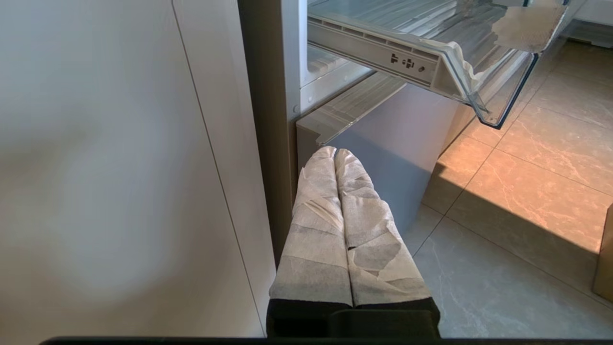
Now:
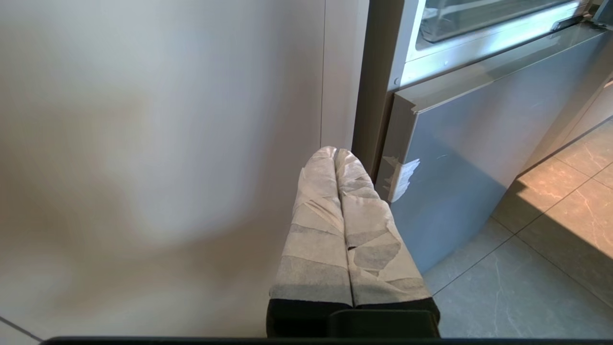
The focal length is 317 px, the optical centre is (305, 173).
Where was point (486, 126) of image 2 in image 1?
[398, 133]
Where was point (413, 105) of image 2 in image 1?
[317, 133]
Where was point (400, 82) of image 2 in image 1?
[300, 109]
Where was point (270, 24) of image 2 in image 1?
[105, 79]
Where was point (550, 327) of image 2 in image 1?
[489, 297]
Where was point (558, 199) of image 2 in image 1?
[472, 173]
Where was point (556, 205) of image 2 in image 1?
[472, 179]
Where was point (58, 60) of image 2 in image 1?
out of view
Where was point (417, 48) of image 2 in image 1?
[309, 70]
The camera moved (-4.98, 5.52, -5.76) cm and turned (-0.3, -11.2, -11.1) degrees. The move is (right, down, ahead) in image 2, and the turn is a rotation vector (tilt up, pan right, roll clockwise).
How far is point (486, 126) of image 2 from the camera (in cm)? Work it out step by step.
In image 1: (398, 133)
Lens distortion: small
Without the rotation = (398, 133) rotated by (0.3, 11.2, 11.1) degrees = (477, 154)
Disparity in y = 154 − 126 = 28 px
Pixels from centre = 154 − 173 = -19 px
Depth = (focal length × move down − pixels from centre × move ahead) / disparity = (317 × 5.52 − (-19) × (-5.76)) / 28 = (1749.84 − 109.44) / 28 = 1640.4 / 28 = 58.6 cm
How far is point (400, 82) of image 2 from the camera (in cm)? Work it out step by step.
In image 1: (300, 109)
Lens distortion: small
Without the rotation = (300, 109) rotated by (0.3, 11.2, 11.1) degrees = (375, 112)
Disparity in y = 112 − 82 = 30 px
Pixels from centre = 112 − 173 = -61 px
Depth = (focal length × move down − pixels from centre × move ahead) / disparity = (317 × 5.52 − (-61) × (-5.76)) / 30 = (1749.84 − 351.36) / 30 = 1398.48 / 30 = 46.6 cm
